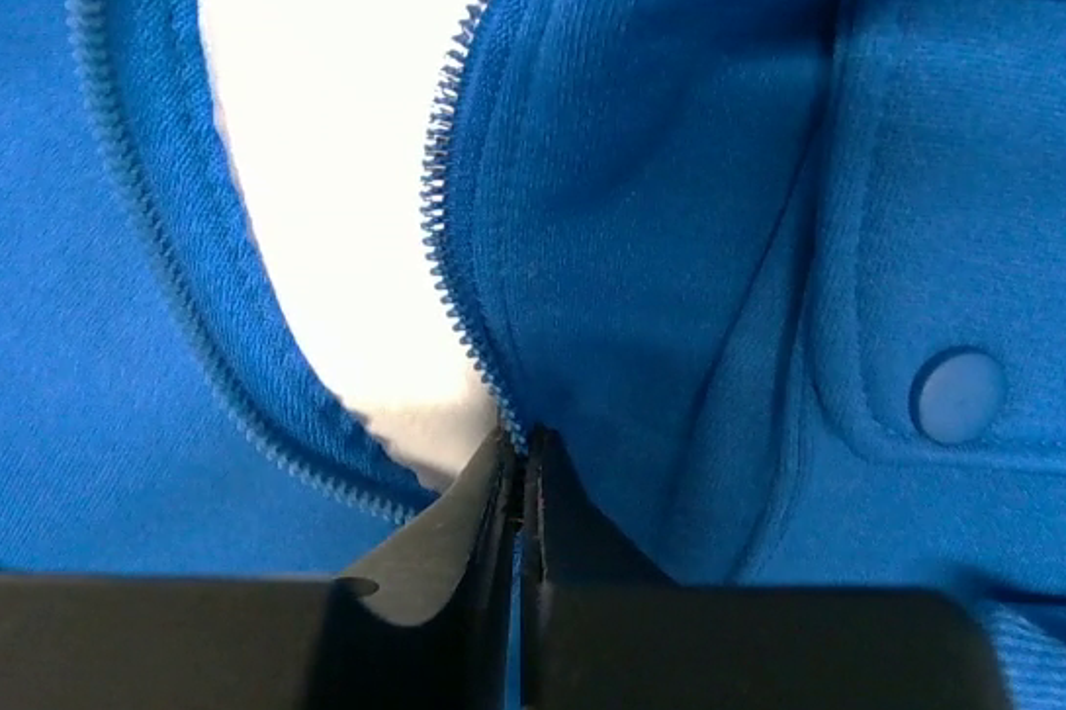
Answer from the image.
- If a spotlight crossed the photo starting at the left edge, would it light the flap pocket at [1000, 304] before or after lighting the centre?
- after
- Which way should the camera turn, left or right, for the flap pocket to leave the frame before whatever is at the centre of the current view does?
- left
